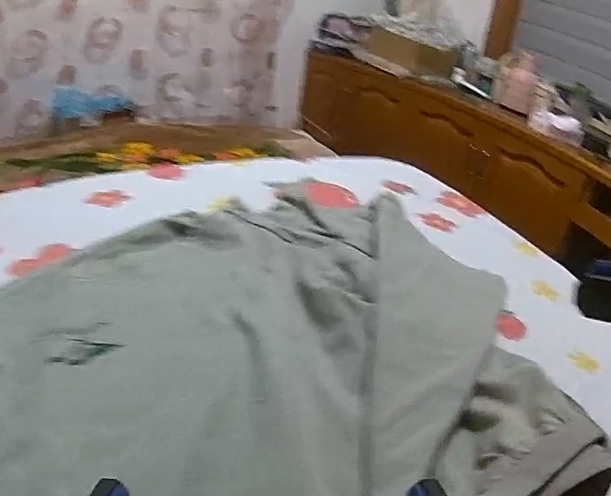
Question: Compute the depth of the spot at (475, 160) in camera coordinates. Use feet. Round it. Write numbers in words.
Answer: five feet

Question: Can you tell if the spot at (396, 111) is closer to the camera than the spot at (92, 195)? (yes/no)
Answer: no

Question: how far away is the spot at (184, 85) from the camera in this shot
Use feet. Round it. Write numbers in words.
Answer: seven feet

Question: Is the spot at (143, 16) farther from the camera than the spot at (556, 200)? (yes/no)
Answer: yes

